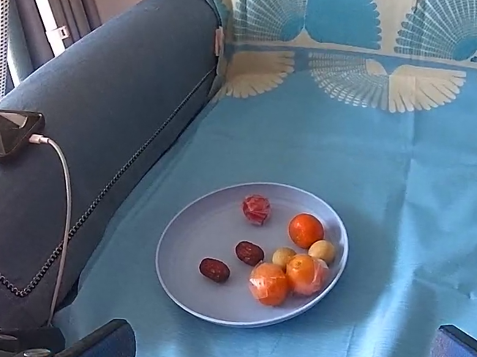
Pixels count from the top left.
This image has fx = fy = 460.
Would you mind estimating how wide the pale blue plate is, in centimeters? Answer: Just about 19.8 cm.
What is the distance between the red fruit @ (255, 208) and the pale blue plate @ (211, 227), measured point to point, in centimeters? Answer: ~5.5 cm
